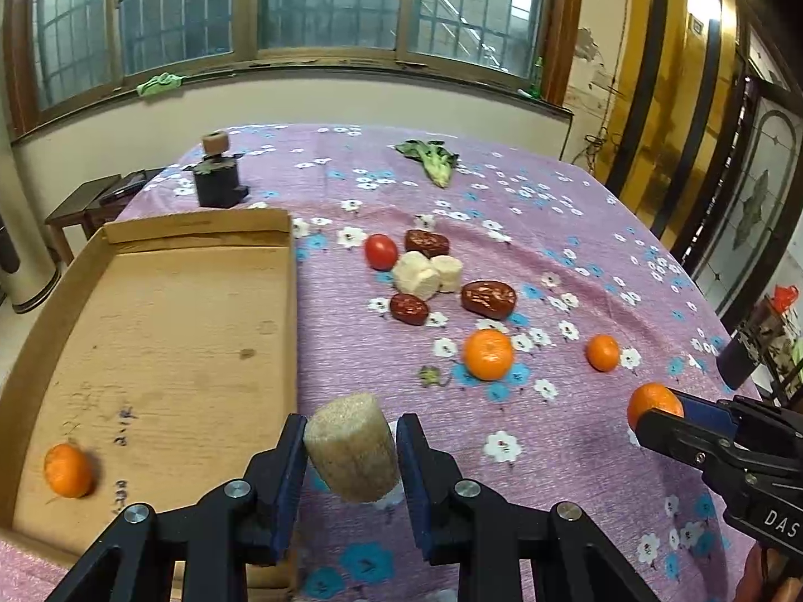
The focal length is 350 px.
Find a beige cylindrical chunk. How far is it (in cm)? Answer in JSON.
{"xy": [353, 453], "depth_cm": 10.5}
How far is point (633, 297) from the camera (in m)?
0.32
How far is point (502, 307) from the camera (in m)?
0.26
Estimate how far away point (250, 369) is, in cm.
22.4
